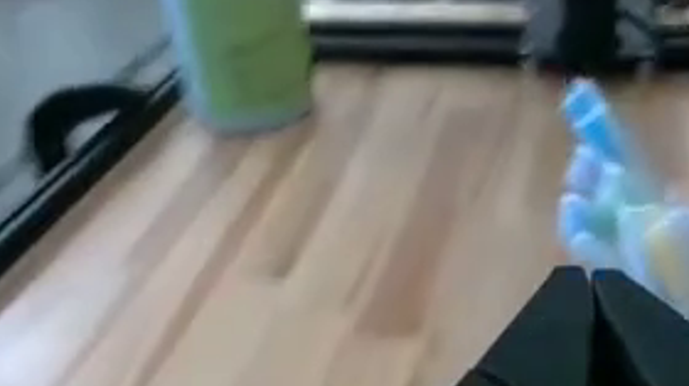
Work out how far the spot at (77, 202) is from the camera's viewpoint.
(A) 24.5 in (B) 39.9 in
A

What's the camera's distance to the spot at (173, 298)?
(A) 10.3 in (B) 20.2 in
B

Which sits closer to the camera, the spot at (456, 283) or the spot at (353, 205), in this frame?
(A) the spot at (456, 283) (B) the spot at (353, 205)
A

